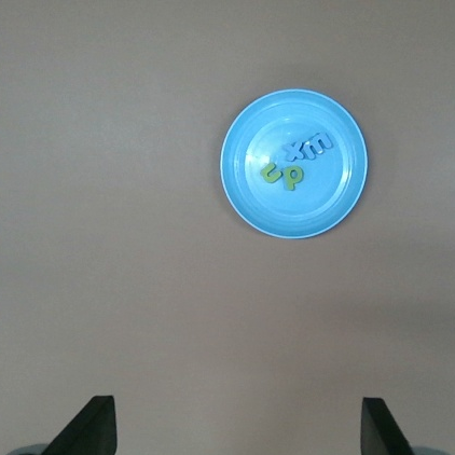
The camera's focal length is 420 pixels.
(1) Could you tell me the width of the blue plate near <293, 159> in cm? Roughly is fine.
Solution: It's about 20cm across.
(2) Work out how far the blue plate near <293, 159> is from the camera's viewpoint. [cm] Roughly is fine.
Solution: The depth is 58cm.
